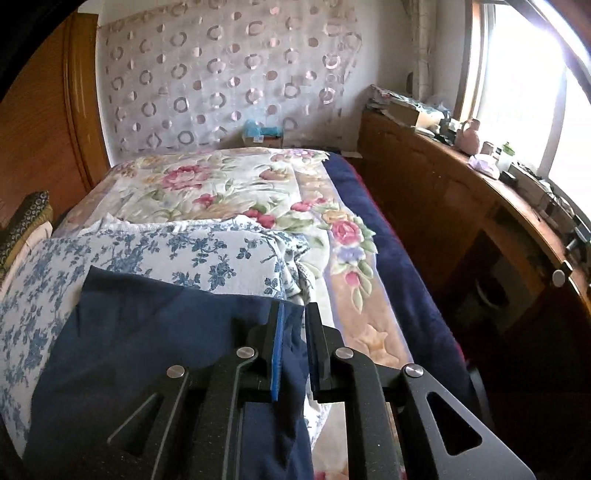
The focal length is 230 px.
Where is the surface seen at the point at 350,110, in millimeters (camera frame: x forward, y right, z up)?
(1668, 481, 1216)

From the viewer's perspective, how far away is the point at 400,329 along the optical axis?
489 mm

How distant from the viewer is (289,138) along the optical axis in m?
1.773

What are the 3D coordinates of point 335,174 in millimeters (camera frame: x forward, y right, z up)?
(1070, 200, 384)

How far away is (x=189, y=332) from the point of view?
0.157 meters

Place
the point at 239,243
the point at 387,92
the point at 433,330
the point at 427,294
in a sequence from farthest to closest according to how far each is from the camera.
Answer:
the point at 387,92 → the point at 427,294 → the point at 433,330 → the point at 239,243

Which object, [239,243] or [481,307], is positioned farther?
[481,307]

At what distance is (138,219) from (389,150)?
1.569 metres

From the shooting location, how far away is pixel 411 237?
1319 millimetres

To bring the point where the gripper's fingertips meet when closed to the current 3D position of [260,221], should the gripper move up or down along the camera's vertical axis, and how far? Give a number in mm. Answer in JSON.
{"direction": "up", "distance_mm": 142}

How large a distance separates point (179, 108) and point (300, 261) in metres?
1.754

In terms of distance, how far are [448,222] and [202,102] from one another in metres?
1.908

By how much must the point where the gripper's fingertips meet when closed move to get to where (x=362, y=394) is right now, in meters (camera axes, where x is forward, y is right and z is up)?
(-0.072, 0.019, -0.004)

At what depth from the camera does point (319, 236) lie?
0.705 meters

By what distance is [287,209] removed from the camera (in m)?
0.804

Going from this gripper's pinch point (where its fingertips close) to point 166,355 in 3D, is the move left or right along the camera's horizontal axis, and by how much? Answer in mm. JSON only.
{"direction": "left", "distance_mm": 92}

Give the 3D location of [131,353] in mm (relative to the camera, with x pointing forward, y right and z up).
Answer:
(133, -123, -75)

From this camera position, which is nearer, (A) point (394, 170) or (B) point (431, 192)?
(B) point (431, 192)

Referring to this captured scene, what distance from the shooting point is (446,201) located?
1014 millimetres

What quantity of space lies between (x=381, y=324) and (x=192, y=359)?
460 millimetres

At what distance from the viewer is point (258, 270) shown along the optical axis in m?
0.253

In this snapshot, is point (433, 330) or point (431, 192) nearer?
point (433, 330)

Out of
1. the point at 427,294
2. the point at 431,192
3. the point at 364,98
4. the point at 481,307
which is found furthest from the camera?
the point at 364,98

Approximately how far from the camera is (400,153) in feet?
4.323

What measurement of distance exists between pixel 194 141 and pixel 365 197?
1544mm

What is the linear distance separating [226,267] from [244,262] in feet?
0.071

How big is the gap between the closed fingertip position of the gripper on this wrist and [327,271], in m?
0.482
